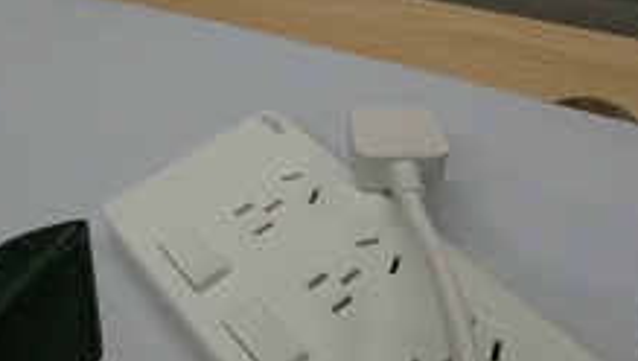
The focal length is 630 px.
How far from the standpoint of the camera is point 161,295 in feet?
0.729

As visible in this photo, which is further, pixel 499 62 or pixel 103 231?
pixel 499 62

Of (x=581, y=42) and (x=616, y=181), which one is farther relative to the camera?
(x=581, y=42)

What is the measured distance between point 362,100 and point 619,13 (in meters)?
1.283

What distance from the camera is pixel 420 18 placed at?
0.396 metres

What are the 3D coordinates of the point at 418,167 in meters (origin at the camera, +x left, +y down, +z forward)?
(-0.036, -0.005, 0.230)

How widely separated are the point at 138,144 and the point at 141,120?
0.059 ft

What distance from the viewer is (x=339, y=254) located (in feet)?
0.716

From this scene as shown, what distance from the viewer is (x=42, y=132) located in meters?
0.320

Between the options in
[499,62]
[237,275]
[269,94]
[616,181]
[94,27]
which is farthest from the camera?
[94,27]

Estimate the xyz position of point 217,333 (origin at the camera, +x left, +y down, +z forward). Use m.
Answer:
(0.033, 0.049, 0.202)

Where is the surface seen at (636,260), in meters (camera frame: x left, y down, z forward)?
(-0.119, 0.030, 0.236)

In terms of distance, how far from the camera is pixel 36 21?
0.398 m

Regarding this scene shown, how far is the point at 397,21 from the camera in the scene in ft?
1.297

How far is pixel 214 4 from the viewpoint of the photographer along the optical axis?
428 millimetres

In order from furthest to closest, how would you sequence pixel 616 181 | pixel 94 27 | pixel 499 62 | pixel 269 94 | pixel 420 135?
1. pixel 94 27
2. pixel 499 62
3. pixel 269 94
4. pixel 616 181
5. pixel 420 135

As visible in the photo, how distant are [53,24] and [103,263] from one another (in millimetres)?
201

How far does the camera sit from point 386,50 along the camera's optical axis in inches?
14.77

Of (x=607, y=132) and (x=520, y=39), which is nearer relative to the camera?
(x=607, y=132)

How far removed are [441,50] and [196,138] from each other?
15.5 centimetres

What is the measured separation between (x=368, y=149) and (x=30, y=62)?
23.6 centimetres

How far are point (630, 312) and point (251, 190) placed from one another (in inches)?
5.67

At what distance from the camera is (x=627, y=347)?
21.1 centimetres
